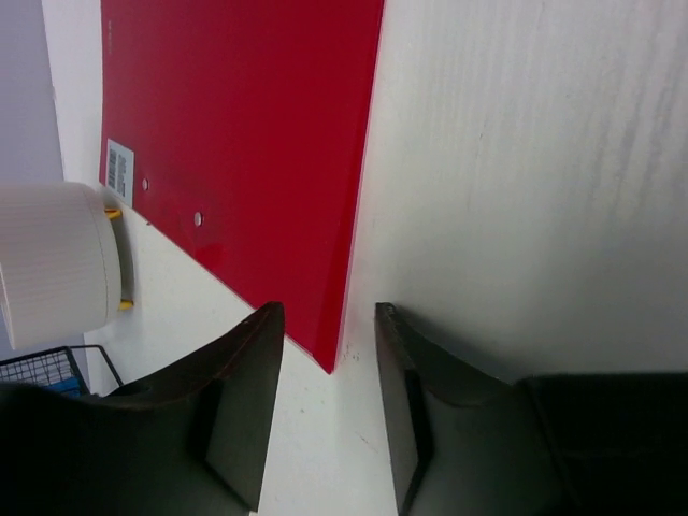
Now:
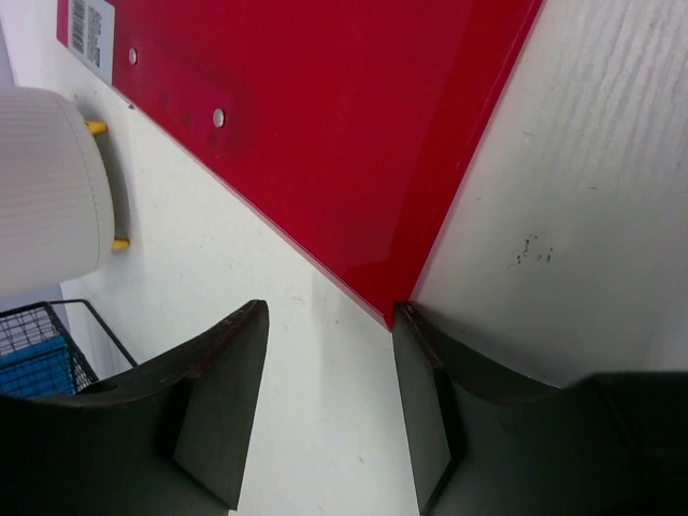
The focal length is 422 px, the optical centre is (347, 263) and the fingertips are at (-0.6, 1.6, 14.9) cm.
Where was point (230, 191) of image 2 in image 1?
[205, 272]
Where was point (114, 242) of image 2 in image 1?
[121, 302]
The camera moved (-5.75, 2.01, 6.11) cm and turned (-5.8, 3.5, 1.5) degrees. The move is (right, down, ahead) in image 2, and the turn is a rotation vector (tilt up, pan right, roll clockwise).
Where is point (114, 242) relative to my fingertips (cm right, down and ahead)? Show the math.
Match in image 1: (121, 302)
Lens distortion: small
Without the rotation = (121, 302) rotated by (5.8, -3.5, -1.5) degrees = (88, 266)
Parallax in x = 88 − 114 = -26 px
Pixels from centre = 88 − 347 = -259 px
Depth = (focal length × move right − pixels from centre × move ahead) / parallax = (422 × (-5.75) − (-259) × 6.11) / (-26) = (-2426.5 − (-1582.49)) / (-26) = -844.01 / (-26) = 32.5 cm
Right of the camera ≈ -18.1 cm
Down from the camera ≈ -1.7 cm
From the fingertips = (right, down, depth) − fingertips = (-18.1, -1.7, 32.5) − (-0.6, 1.6, 14.9) = (-17.5, -3.3, 17.6) cm
If I closed now, would that point be between the fingertips? no
